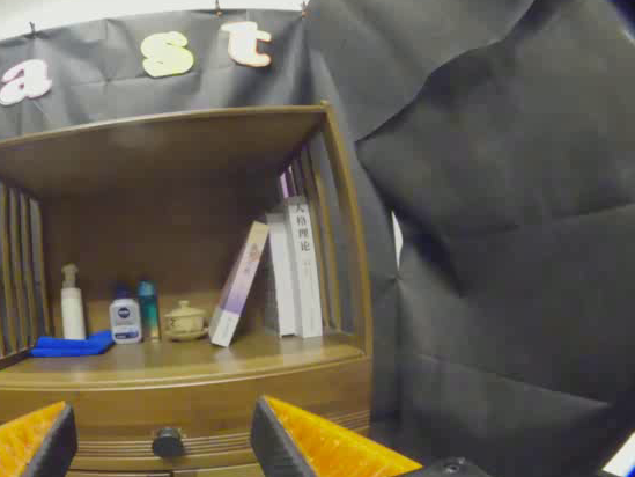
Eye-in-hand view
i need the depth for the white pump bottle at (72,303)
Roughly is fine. Close to 0.62 m.
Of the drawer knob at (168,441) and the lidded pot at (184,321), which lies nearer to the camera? It looks like the drawer knob is nearer.
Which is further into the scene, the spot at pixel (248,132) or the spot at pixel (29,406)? The spot at pixel (248,132), I'd say.
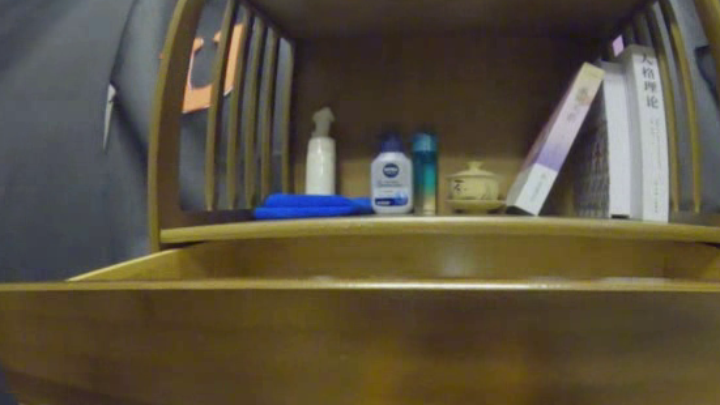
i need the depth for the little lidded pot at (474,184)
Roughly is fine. Close to 0.57 m.
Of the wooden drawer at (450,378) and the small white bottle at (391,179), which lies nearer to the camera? It looks like the wooden drawer is nearer.
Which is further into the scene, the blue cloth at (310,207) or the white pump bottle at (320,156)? The white pump bottle, I'd say.
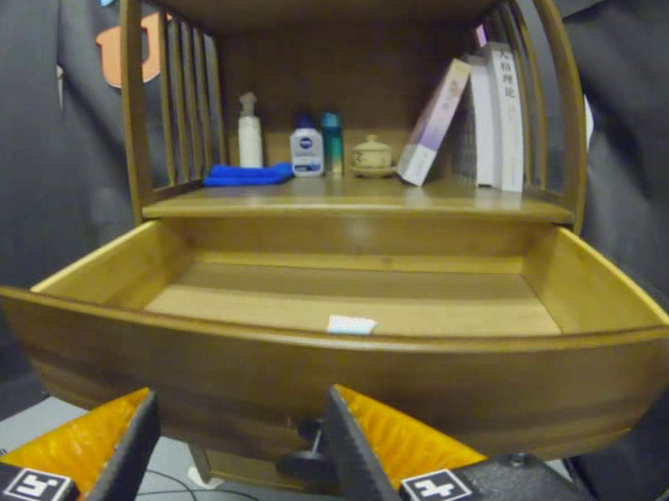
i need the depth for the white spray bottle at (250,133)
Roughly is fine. Close to 0.65 m.
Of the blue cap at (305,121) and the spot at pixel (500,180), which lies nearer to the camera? It looks like the spot at pixel (500,180) is nearer.
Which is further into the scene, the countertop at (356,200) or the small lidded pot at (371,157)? The small lidded pot, I'd say.
